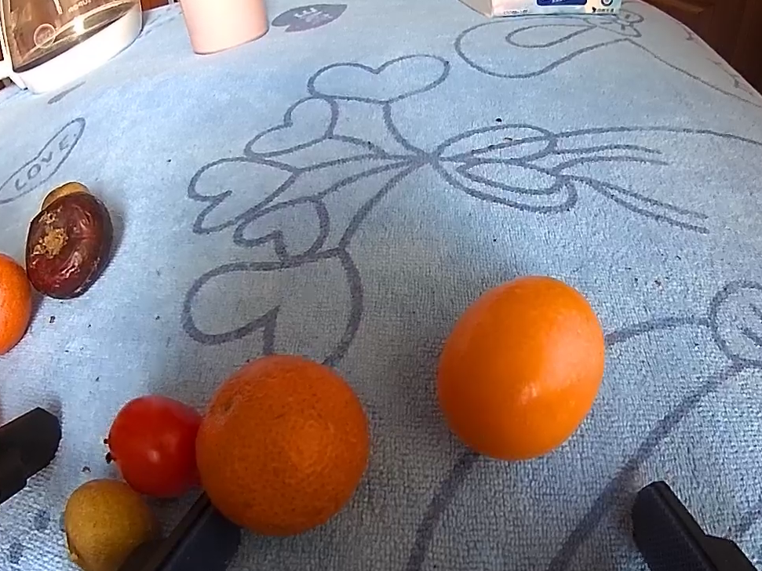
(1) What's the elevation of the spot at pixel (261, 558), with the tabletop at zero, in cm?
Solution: Its height is 0 cm.
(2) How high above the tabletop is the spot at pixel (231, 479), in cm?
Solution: Its height is 3 cm.
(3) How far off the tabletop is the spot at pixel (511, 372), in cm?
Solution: It's 3 cm up.
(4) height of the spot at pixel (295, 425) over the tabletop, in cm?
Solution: Its height is 3 cm.
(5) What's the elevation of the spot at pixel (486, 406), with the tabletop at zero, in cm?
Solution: Its height is 2 cm.
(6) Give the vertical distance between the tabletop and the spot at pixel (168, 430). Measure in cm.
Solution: It's 2 cm up.
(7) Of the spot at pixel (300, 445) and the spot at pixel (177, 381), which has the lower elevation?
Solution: It's the spot at pixel (177, 381).
